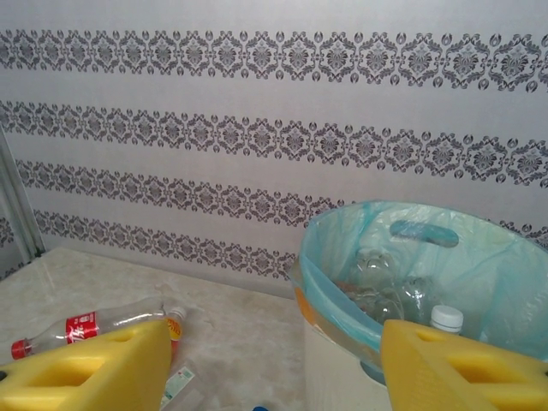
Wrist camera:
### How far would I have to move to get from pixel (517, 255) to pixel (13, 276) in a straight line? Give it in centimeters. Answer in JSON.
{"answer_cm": 97.3}

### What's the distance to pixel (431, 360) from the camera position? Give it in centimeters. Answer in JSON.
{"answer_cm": 6.8}

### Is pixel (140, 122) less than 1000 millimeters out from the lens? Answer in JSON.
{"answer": true}

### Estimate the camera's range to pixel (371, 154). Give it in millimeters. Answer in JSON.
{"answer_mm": 557}

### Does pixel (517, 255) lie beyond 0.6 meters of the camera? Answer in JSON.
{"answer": false}

